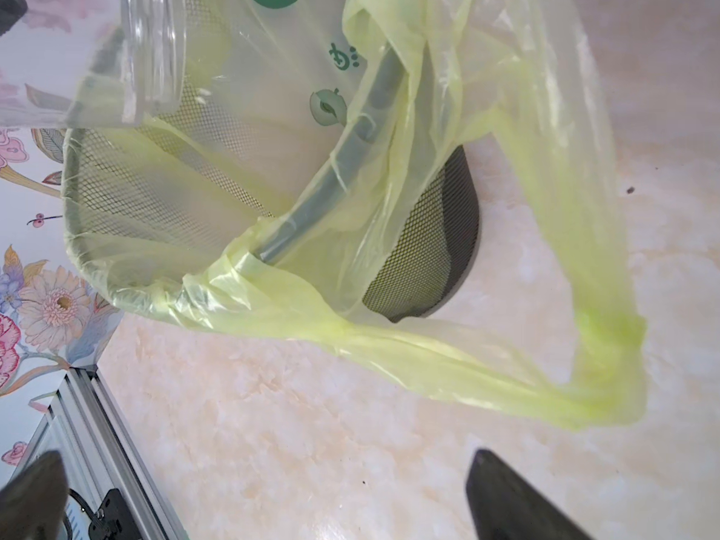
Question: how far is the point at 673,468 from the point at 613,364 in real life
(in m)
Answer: Best guess: 0.222 m.

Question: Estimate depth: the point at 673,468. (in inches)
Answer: Somewhere near 12.4 in.

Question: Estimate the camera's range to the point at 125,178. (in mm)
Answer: Roughly 256 mm from the viewpoint.

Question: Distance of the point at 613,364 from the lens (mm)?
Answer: The point at 613,364 sits about 148 mm away.

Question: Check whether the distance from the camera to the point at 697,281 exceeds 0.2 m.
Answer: yes

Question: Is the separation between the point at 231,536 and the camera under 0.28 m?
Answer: no

